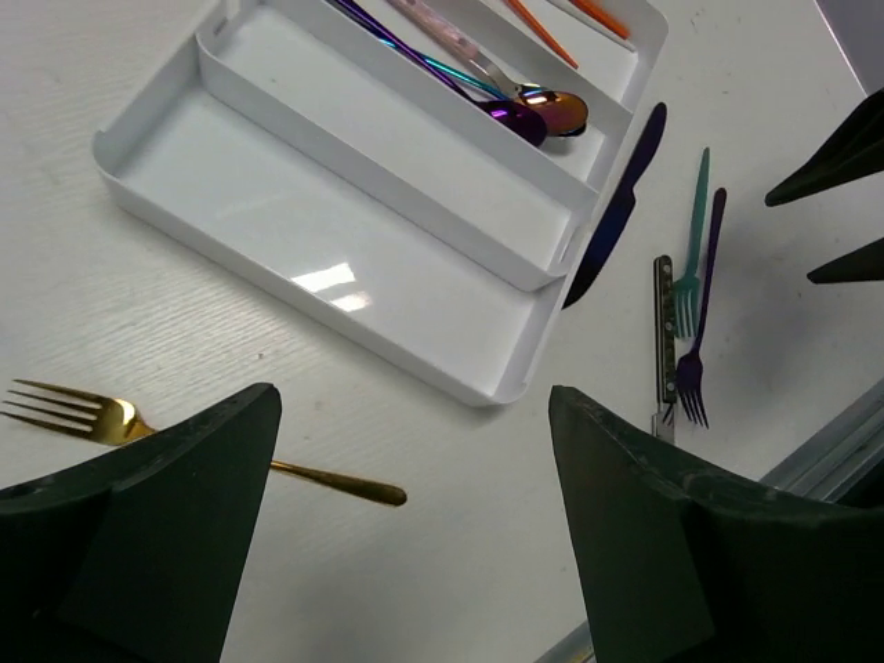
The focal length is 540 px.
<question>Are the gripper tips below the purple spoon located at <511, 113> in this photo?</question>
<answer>Yes.</answer>
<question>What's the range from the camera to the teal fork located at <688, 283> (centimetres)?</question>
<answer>The teal fork located at <688, 283> sits about 42.9 cm away.</answer>
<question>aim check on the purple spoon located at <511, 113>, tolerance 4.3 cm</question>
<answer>no</answer>
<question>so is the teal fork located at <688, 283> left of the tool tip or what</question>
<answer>no</answer>
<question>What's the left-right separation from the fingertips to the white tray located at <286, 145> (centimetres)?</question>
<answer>8.9 cm to the left.</answer>
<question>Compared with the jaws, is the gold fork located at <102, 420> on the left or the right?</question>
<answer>Left, as far as I can tell.</answer>
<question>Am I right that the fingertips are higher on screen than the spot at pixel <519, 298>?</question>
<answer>No.</answer>
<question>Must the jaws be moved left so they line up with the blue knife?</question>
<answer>no</answer>
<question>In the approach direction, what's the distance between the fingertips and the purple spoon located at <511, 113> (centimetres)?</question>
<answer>Close to 27.9 cm.</answer>
